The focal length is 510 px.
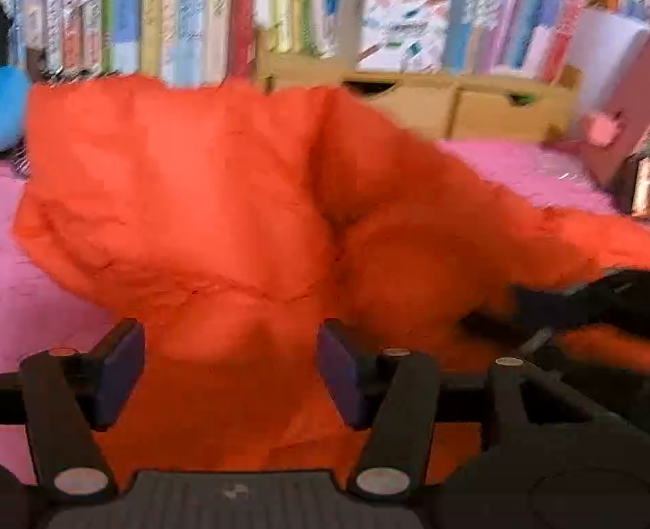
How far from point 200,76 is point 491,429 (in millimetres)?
483

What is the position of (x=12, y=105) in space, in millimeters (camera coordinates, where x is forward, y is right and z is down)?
(352, -258, -129)

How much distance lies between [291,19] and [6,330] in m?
0.436

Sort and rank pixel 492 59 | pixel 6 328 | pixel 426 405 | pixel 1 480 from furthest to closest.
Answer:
1. pixel 492 59
2. pixel 6 328
3. pixel 426 405
4. pixel 1 480

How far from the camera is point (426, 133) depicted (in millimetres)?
591

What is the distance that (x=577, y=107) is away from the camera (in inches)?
26.25

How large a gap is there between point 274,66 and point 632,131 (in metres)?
0.450

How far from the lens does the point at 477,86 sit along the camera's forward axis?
585 mm

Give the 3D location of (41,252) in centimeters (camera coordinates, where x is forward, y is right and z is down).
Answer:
(27.7, -17.1, -0.4)

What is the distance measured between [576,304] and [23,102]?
42.4 cm

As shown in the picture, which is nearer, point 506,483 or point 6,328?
point 506,483

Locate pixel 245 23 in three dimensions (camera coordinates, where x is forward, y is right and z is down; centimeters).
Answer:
(44.3, -7.0, -22.9)

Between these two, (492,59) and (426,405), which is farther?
(492,59)

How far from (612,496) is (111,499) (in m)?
0.066

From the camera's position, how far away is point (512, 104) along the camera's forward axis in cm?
61.8

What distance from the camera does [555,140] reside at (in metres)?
0.682

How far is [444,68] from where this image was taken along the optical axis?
1.929 ft

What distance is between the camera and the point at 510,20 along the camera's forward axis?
593mm

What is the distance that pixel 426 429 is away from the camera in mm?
78

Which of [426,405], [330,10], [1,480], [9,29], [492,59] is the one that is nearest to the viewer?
[1,480]

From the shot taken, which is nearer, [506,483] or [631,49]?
[506,483]

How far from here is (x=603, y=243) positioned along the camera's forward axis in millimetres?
395

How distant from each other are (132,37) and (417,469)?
19.72 inches
